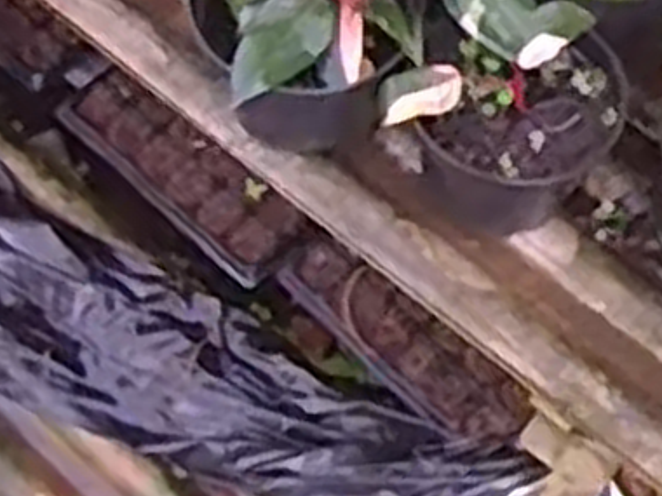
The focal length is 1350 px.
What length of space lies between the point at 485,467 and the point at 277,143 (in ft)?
1.138

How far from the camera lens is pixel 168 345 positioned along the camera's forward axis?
1253 mm

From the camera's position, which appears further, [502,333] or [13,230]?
[13,230]

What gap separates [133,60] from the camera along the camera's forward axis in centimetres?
107.4

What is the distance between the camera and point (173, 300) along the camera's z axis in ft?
4.176

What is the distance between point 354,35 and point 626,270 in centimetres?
26.7

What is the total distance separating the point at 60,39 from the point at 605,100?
673mm

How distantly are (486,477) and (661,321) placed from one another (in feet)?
0.834

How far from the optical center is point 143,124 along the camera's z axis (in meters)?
1.334

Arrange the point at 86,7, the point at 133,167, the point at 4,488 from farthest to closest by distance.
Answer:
the point at 133,167 → the point at 4,488 → the point at 86,7

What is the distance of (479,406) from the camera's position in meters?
1.206

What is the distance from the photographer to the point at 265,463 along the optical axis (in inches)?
46.84

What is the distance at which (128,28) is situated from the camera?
1076 millimetres

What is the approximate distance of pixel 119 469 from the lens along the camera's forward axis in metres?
1.212

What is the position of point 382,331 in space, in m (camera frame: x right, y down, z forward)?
(0.047, 0.076, 1.233)

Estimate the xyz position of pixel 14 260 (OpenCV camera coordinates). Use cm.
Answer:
(-29.9, 1.1, 129.4)

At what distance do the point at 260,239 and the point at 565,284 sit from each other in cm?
38.8

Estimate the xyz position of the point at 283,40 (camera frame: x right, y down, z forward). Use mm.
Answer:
(-32, -137, 896)

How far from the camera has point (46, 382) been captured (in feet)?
4.078

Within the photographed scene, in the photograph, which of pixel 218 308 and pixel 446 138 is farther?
pixel 218 308

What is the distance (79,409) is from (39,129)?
663mm

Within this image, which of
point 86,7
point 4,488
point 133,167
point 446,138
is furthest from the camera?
point 133,167

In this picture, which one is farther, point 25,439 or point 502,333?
point 25,439
